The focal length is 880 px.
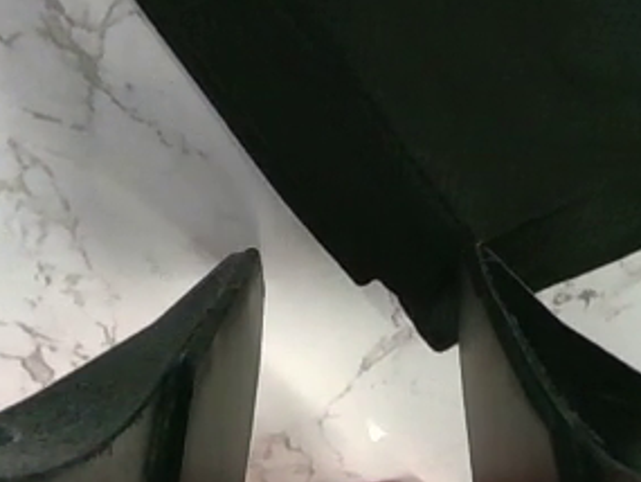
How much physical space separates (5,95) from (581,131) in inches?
3.49

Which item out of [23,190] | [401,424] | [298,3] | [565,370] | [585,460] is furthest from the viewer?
[401,424]

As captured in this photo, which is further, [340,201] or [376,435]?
[376,435]

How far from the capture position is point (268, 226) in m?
0.151

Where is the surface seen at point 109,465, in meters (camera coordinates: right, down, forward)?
(-0.015, 0.016, 0.067)

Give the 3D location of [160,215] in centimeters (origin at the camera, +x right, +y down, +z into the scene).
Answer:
(-2.6, -0.4, 14.7)

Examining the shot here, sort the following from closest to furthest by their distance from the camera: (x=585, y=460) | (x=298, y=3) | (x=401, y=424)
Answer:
1. (x=585, y=460)
2. (x=298, y=3)
3. (x=401, y=424)

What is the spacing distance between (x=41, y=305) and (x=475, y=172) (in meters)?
0.080

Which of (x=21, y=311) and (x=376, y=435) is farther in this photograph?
(x=376, y=435)

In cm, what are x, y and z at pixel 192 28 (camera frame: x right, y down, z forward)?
(-1.8, -3.0, 12.3)

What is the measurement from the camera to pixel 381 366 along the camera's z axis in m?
0.179

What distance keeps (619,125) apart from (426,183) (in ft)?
0.107

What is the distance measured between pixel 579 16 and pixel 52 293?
100 millimetres

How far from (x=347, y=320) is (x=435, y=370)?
0.025 metres

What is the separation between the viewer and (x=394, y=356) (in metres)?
0.177

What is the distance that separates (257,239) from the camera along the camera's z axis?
15.3 cm

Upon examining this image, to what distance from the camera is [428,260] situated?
0.158 meters

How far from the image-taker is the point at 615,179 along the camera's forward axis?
14.7 centimetres

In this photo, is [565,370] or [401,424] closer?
[565,370]

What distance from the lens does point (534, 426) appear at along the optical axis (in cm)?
8.3

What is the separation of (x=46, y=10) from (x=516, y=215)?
0.083 metres

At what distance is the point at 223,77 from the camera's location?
12.9 cm

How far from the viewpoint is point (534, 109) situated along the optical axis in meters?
0.136
